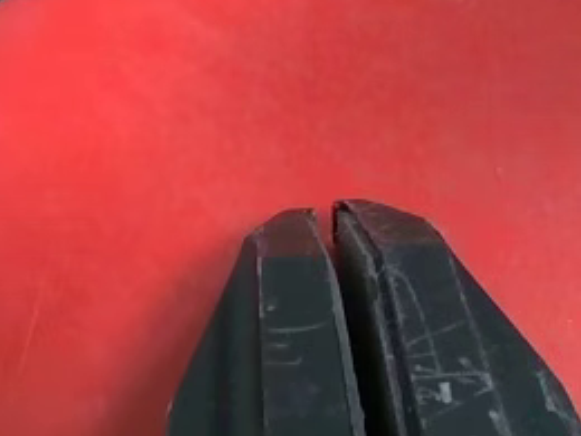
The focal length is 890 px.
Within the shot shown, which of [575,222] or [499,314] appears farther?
[575,222]

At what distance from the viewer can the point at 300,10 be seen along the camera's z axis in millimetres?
123

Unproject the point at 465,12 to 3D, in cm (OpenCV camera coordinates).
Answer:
(2.5, -2.9, 12.5)

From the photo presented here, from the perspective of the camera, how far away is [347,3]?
0.12 metres

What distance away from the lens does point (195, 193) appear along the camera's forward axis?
4.27 inches

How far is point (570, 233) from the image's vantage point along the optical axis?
110mm

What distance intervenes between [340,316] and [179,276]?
0.110 ft

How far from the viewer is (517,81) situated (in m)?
0.12

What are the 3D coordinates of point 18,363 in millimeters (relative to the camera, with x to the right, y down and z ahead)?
(-29, 16, 96)

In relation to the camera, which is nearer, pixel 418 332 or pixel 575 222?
pixel 418 332

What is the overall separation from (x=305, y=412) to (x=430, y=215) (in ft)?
0.16

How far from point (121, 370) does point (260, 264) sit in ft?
0.08

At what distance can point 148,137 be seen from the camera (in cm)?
11.1

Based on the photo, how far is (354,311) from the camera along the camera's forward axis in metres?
0.08

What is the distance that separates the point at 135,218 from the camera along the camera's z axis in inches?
4.17

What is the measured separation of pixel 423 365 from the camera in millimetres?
68

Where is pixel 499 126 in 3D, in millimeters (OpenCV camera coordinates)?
(27, -12, 116)

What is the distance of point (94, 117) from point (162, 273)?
0.02m

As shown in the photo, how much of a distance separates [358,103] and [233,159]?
1.9 cm

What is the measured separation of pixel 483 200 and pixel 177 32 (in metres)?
0.05
